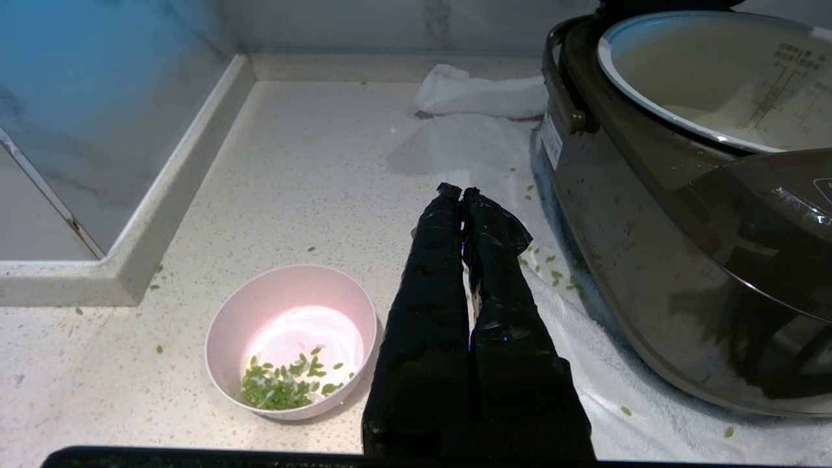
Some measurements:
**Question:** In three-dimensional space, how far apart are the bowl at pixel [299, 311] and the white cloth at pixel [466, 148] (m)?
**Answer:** 0.285 meters

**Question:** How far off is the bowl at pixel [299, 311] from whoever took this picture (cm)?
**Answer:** 35.4 centimeters

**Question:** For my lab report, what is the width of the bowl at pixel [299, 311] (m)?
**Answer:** 0.116 meters

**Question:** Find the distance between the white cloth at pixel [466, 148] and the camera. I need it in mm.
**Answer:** 516 millimeters

